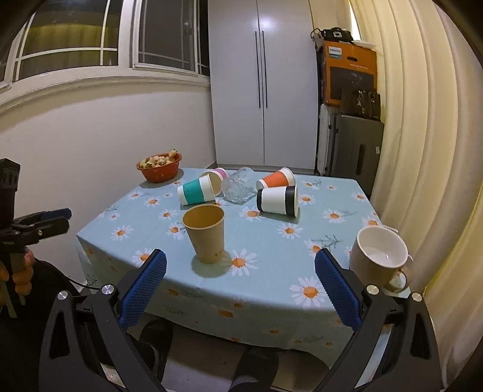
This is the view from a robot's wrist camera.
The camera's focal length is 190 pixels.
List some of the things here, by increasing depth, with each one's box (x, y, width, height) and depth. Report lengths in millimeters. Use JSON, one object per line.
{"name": "white ceramic mug", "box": [349, 226, 63, 67], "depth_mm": 262}
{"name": "brown paper cup", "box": [182, 204, 43, 60], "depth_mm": 325}
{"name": "black and white cup", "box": [257, 185, 42, 32], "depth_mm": 399}
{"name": "teal and white cup", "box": [178, 175, 37, 31], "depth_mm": 465}
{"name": "orange and white cup", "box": [256, 167, 40, 23], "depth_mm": 484}
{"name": "clear plastic cup", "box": [222, 167, 38, 37], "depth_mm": 490}
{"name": "orange and white cup", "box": [200, 168, 28, 28], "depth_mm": 507}
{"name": "red basket", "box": [136, 153, 46, 30], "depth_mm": 623}
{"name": "orange box", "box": [321, 41, 56, 65], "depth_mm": 928}
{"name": "black handbag", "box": [341, 87, 40, 34], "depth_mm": 932}
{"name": "gray mini fridge", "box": [324, 113, 60, 85], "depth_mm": 1027}
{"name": "white wardrobe", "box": [208, 0, 110, 169], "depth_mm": 1330}

